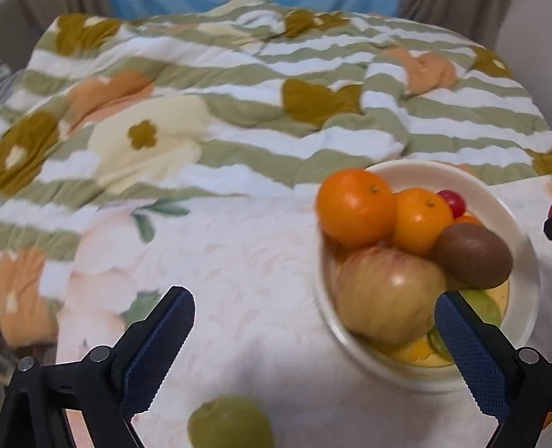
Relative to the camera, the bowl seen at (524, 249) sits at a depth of 206 mm.
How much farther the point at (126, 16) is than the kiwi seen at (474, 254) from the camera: 910 mm.
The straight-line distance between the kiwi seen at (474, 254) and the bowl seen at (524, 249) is 103 mm.
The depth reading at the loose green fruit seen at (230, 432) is 146 mm.
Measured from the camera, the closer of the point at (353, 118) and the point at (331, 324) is the point at (331, 324).
